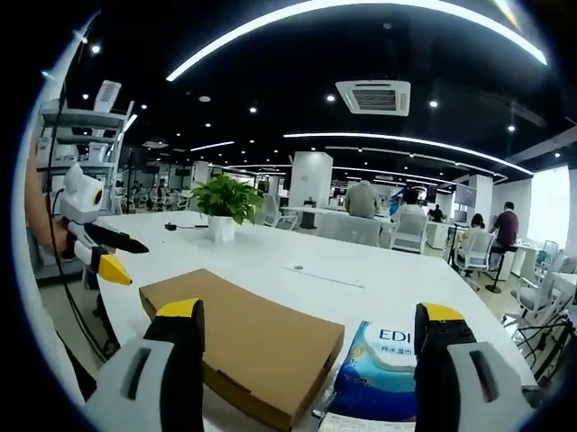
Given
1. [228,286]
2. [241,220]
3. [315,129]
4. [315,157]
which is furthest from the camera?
[315,157]

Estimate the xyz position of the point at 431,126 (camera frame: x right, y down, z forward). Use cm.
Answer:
(255.5, -188.0, 283.8)

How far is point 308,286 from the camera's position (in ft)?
1.754

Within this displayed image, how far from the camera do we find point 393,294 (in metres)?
0.505

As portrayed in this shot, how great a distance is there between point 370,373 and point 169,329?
0.165 metres

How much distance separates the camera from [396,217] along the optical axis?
7.704ft

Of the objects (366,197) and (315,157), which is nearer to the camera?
(366,197)

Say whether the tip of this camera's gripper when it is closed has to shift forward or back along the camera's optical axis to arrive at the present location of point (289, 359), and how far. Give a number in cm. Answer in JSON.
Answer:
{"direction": "forward", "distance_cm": 3.3}

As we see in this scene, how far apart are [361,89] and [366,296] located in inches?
95.51

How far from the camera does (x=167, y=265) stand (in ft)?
1.614

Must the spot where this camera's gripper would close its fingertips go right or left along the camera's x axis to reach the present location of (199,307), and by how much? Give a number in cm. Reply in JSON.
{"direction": "left", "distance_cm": 7.6}

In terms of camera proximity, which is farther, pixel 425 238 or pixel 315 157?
pixel 315 157

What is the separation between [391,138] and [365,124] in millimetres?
703

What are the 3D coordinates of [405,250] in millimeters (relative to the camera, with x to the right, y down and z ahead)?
(1350, 410, 2261)

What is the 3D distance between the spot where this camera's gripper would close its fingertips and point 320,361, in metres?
0.102

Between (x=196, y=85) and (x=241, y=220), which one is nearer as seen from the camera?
(x=241, y=220)

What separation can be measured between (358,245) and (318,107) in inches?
117.24

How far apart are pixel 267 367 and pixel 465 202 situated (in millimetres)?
3787

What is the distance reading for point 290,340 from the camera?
0.634ft

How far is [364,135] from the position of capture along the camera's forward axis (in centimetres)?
388.2

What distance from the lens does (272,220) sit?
9.823ft

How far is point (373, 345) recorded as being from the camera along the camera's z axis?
153mm

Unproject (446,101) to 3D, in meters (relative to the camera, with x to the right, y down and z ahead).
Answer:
(2.249, -1.876, 1.901)

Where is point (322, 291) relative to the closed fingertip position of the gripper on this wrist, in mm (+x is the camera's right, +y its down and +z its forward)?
(41, 148, 388)

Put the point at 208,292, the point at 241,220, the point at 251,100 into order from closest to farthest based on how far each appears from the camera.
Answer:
the point at 208,292 → the point at 241,220 → the point at 251,100

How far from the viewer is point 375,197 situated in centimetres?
273.0

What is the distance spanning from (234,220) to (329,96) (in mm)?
2842
